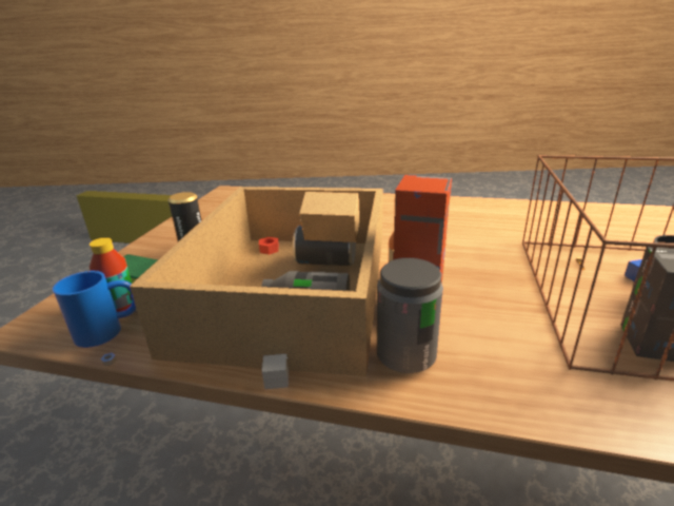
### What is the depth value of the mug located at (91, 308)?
About 595 millimetres.

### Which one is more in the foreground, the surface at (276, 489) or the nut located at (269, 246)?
The nut located at (269, 246).

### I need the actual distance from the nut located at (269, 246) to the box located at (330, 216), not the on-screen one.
About 192 millimetres.

